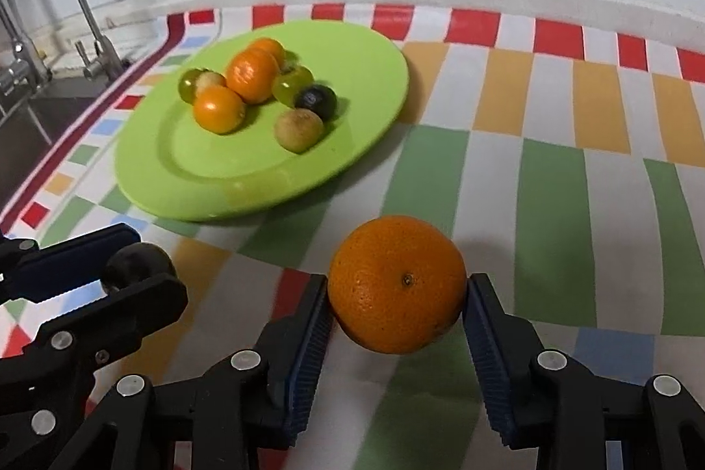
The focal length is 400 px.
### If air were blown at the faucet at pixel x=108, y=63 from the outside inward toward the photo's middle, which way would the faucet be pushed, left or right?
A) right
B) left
A)

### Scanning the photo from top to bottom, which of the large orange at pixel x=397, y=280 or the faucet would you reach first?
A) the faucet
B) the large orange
A)

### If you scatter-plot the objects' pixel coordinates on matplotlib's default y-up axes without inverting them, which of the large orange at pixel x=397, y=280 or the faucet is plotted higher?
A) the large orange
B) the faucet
A)

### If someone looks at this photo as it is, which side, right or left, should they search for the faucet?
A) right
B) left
B)

